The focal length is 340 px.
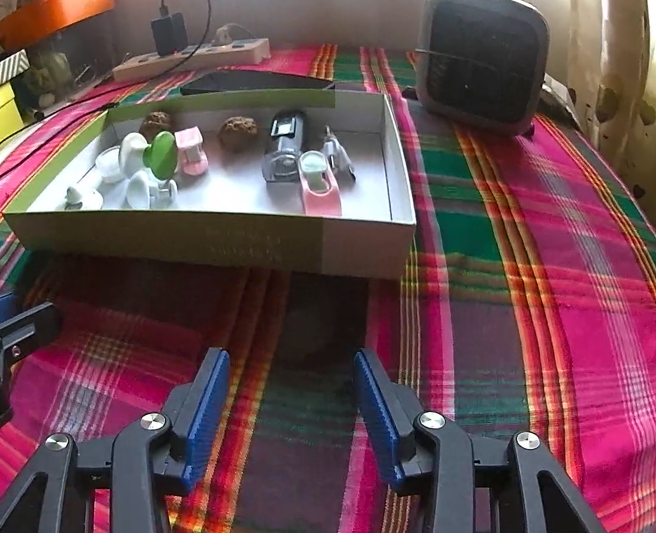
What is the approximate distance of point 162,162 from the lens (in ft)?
0.625

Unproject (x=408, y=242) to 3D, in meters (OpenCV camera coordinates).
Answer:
(0.033, -0.010, 0.135)

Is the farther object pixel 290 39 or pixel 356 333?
pixel 290 39

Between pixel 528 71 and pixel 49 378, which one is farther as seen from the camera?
pixel 528 71

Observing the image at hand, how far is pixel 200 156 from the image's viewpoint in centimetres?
20.4

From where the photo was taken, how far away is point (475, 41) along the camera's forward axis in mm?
212

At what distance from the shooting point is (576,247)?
0.179 metres

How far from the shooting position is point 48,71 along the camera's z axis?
14.24 inches

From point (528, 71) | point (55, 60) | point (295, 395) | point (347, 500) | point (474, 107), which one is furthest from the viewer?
point (55, 60)

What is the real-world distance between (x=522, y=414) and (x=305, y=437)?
90mm

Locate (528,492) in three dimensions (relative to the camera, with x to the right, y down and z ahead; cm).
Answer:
(4.6, 4.8, 5.1)

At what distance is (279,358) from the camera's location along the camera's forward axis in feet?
0.427

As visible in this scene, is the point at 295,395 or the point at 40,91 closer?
the point at 295,395

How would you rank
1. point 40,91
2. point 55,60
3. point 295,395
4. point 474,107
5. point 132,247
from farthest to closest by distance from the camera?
point 40,91, point 55,60, point 474,107, point 132,247, point 295,395

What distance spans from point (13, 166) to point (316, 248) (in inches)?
15.30

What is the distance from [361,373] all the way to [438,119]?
0.259 m

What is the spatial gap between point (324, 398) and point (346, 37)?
57.0cm

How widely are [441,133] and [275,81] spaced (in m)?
0.177

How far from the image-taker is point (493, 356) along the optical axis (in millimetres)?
132

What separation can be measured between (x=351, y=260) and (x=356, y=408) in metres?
0.062

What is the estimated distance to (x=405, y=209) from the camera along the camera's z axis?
14.7 cm

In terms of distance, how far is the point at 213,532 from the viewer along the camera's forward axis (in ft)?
0.273

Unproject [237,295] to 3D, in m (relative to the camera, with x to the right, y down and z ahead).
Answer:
(-0.041, 0.013, 0.149)
